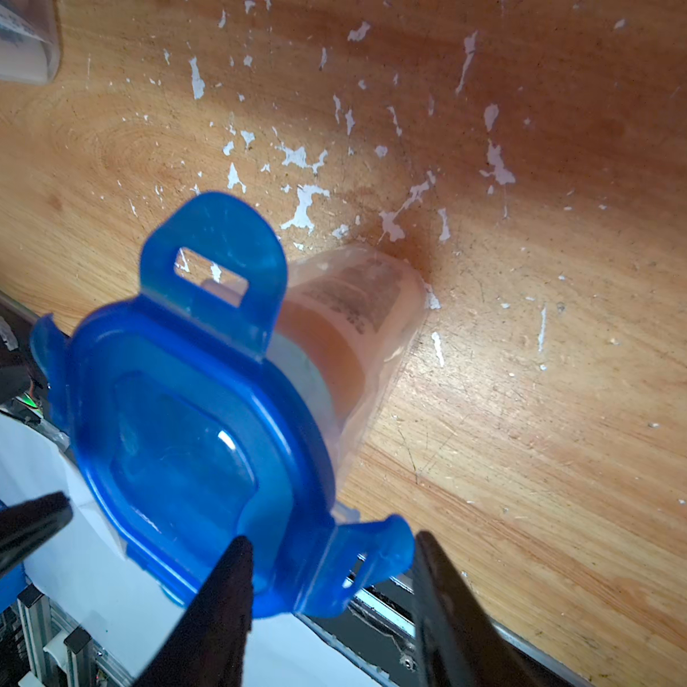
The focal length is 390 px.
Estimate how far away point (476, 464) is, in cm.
22.4
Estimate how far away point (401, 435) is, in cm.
24.0
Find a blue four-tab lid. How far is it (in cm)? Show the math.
Pixel: (168, 406)
Opposite edges: (139, 273), (293, 611)
Size in the image = √((293 - 139)² + (611 - 273)²) = 371 px
Physical size ≈ 8.9 cm
Depth = focal length · physical size / size in the image = 390 · 8.9 / 371 = 9.4 cm
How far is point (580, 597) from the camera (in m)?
0.222
